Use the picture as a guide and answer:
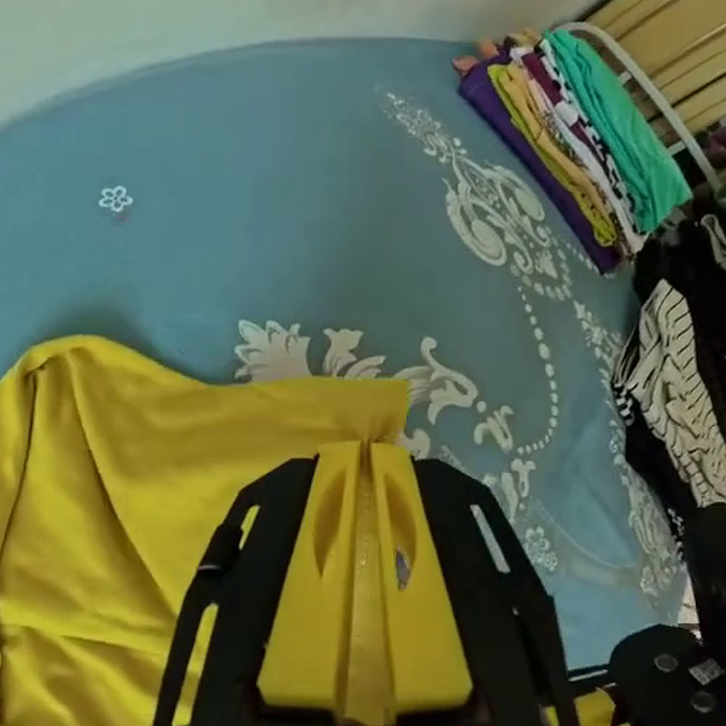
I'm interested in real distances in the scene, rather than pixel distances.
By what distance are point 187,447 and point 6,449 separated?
0.111 m

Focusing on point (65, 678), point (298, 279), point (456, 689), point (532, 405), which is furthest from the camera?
point (532, 405)

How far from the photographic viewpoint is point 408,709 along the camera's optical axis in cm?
4.9

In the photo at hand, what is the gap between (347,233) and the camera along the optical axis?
1.233ft

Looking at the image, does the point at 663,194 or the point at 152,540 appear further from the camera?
the point at 663,194

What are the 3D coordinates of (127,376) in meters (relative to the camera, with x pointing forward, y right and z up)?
(0.228, -0.144, -0.003)

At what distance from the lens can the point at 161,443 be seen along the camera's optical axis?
0.734 feet

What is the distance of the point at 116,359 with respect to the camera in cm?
22.8

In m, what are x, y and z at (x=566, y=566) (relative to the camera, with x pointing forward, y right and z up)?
(0.369, 0.224, -0.209)

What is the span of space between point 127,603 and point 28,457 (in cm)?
10.3

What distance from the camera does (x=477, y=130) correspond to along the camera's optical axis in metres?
0.616

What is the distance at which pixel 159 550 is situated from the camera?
0.652 ft

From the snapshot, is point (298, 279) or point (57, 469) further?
point (298, 279)

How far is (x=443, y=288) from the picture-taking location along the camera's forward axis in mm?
416

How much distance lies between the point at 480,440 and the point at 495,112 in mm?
588

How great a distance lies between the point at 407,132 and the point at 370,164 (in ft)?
0.383

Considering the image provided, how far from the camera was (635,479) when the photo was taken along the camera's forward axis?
19.63 inches

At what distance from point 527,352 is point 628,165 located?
1.412ft

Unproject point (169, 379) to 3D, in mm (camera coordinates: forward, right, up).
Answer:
(241, -121, -6)

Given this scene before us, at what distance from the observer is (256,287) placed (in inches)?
12.10

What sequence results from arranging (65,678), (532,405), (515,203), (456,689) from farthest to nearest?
1. (515,203)
2. (532,405)
3. (65,678)
4. (456,689)

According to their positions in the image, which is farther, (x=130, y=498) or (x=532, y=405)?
(x=532, y=405)

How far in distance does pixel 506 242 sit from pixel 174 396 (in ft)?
1.483
